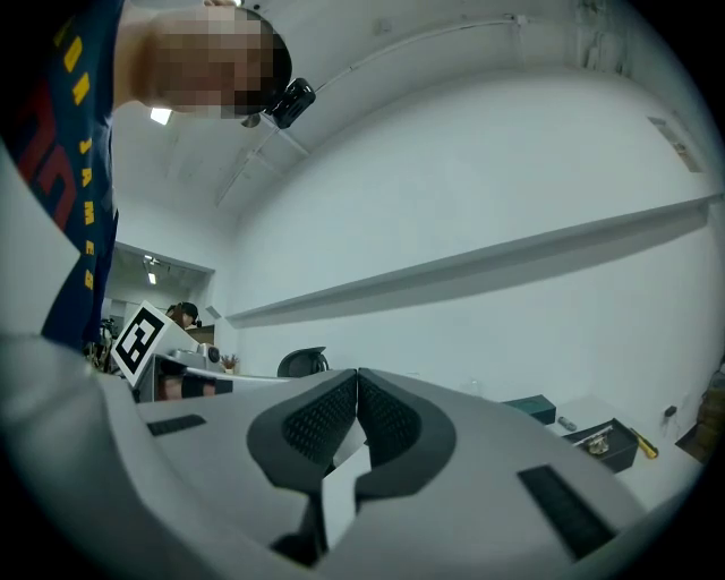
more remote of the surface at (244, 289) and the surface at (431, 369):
the surface at (244, 289)
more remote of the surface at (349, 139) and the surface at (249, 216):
the surface at (249, 216)
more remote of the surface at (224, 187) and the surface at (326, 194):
the surface at (224, 187)
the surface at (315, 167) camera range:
1.4 meters
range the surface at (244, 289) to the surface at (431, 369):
1.8 meters
